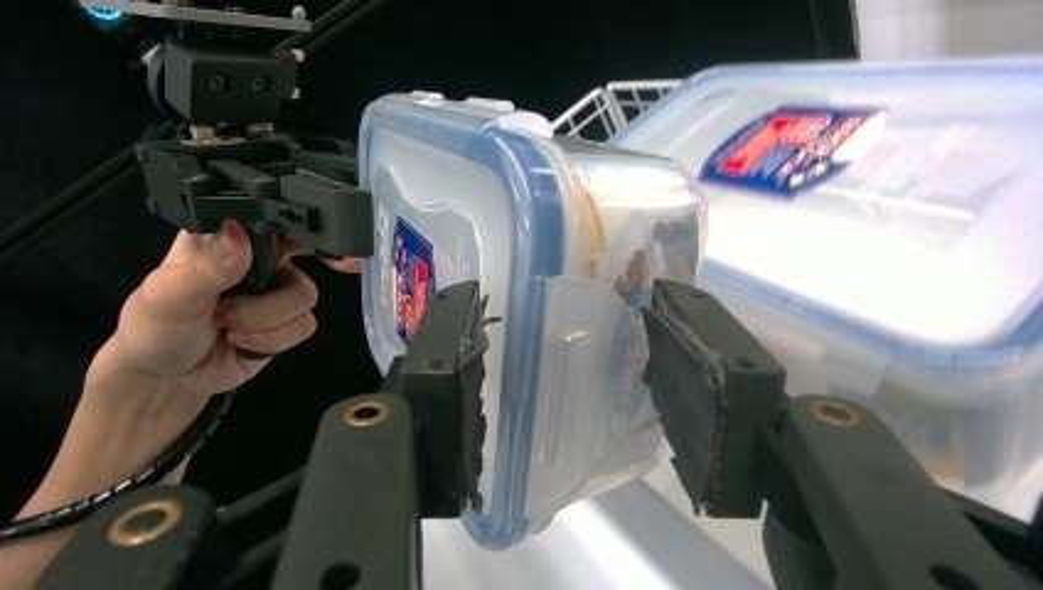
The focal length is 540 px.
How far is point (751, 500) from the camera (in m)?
0.078
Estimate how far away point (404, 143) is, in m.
0.163
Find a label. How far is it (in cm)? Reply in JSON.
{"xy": [414, 251], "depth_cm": 16.8}
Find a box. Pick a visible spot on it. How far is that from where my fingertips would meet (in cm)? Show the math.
Where the fingertips would meet: pixel (562, 325), depth: about 11.2 cm
Box: pixel (559, 217), depth: about 9.0 cm
Forward = object depth - fingertip depth = 9.0 - 11.2 = -2.2 cm
Right of the fingertips: about -0.2 cm
Down from the fingertips: about -1.9 cm
Straight-line distance = sqrt(forward^2 + right^2 + down^2) = sqrt((-2.2)^2 + (-0.2)^2 + (-1.9)^2) = 2.9 cm
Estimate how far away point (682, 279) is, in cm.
12.3
